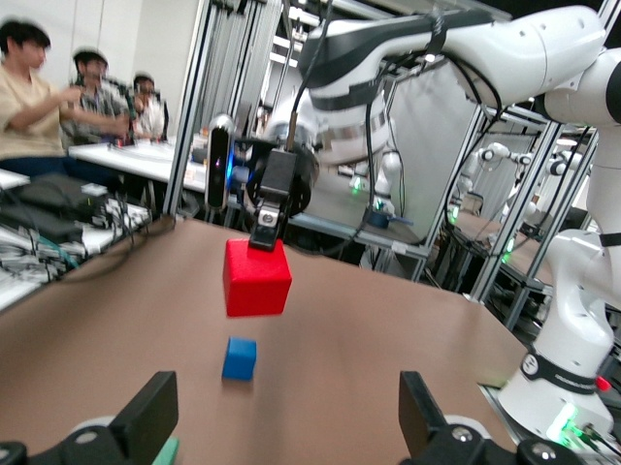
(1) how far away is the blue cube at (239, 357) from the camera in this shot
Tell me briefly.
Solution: About 63.9 cm.
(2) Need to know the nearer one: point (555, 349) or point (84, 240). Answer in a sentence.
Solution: Point (555, 349) is closer to the camera.
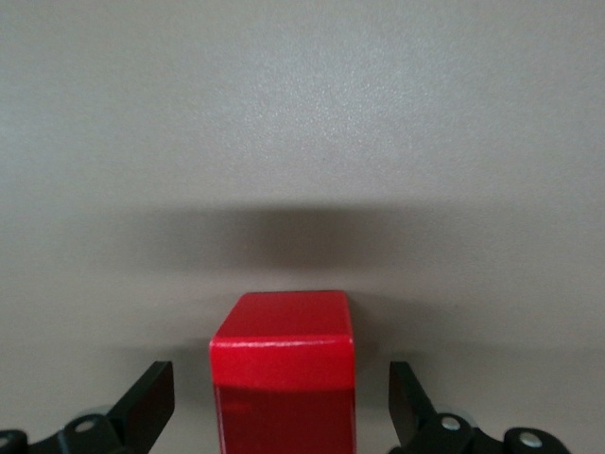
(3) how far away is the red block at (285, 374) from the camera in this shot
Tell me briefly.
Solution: About 11.5 cm.
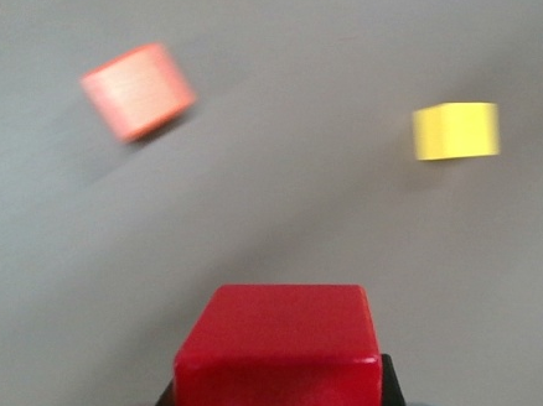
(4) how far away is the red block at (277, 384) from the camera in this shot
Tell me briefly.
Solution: About 10.8 cm.
